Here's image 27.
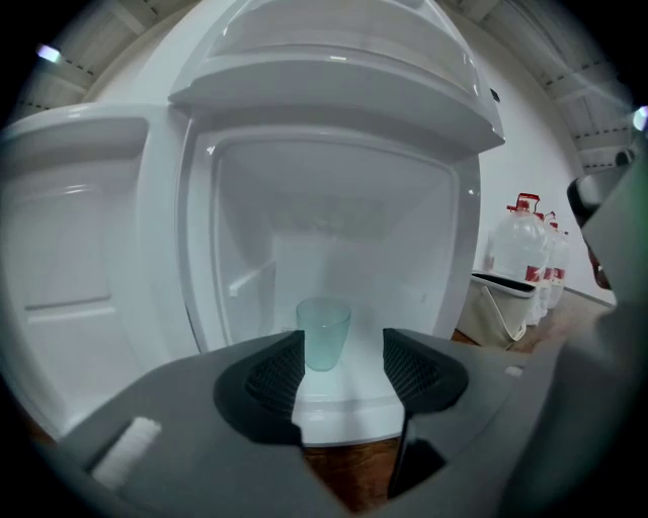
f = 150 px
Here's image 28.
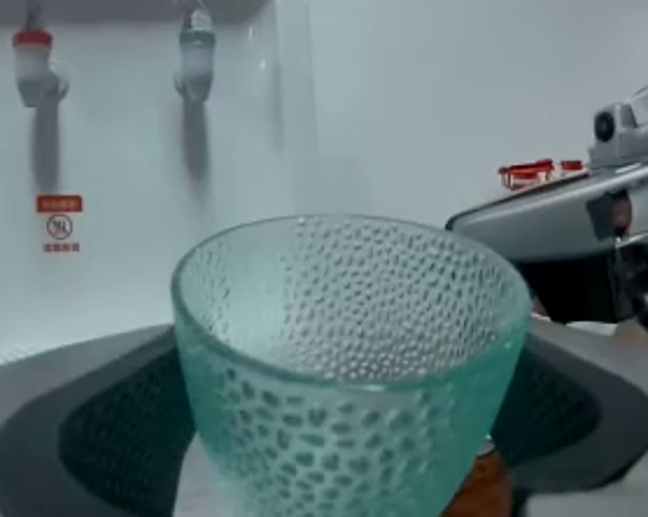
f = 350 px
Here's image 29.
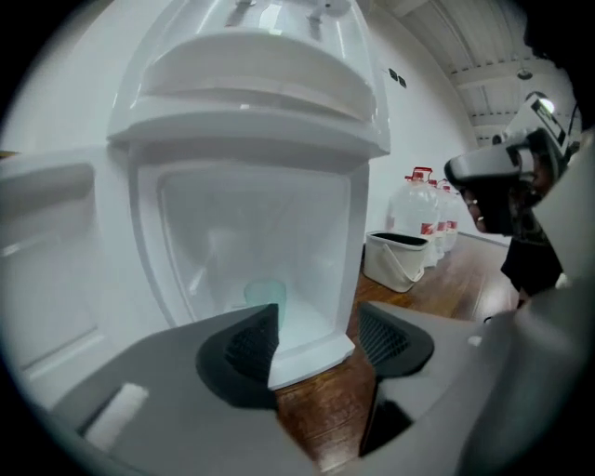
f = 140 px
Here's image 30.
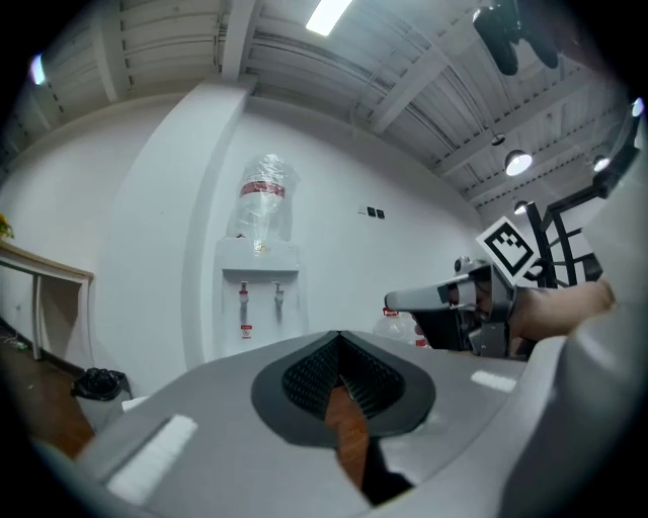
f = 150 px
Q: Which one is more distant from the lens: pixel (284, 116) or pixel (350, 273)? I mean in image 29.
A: pixel (350, 273)
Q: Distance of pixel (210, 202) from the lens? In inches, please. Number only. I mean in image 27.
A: 4.6
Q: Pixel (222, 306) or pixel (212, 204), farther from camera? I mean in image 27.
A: pixel (222, 306)
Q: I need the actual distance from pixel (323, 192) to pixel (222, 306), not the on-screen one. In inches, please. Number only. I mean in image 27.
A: 9.0
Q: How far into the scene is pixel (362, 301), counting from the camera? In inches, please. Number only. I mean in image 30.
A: 45.8
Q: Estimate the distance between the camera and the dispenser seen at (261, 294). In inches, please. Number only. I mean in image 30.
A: 19.0
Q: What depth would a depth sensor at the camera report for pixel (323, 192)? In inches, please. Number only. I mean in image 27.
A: 10.0
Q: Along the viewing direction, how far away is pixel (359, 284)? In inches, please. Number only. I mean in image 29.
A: 23.5
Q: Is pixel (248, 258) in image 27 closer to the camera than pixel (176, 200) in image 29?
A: No
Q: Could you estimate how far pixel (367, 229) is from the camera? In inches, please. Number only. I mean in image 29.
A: 30.8
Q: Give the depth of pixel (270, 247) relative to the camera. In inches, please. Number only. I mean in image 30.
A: 19.7
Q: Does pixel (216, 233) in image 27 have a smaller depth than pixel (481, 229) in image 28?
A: Yes
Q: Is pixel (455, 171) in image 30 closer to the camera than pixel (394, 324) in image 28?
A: No
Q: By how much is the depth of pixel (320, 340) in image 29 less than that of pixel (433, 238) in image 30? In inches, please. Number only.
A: 64.4
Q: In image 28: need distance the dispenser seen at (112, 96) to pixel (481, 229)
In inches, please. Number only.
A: 10.5
